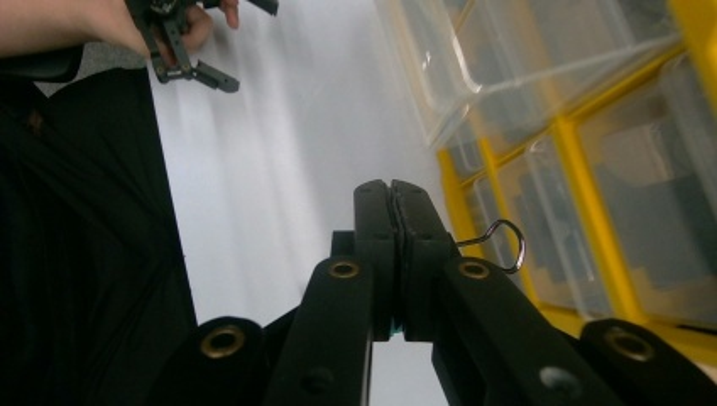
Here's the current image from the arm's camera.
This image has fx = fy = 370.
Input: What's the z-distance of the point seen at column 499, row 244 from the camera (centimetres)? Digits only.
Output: 32.5
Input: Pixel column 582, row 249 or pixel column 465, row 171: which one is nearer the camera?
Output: pixel column 582, row 249
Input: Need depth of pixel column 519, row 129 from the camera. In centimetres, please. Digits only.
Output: 25.2
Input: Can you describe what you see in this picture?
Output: I see black gripper jaws, with a thin bent metal loop sticking out beside them, over a white surface with clear drawers in a yellow frame on the right, and a person's hand with another black gripper-like device at the upper left.
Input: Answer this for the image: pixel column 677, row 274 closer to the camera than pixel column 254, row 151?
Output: yes
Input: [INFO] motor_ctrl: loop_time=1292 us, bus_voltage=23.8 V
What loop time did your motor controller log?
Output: The logged loop time was 1292 us.
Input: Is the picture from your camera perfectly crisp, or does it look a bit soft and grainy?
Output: It looks a bit soft and grainy.
